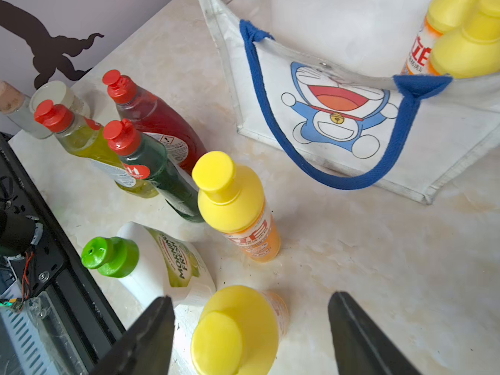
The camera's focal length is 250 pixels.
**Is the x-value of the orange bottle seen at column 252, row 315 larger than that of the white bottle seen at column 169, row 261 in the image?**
yes

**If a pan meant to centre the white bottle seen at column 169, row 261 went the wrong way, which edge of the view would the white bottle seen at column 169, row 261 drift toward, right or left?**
left

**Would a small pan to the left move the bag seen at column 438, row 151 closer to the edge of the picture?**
yes

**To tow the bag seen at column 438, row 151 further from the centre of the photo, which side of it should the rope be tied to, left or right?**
right

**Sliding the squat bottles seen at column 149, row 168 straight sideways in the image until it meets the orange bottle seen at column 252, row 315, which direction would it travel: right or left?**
right

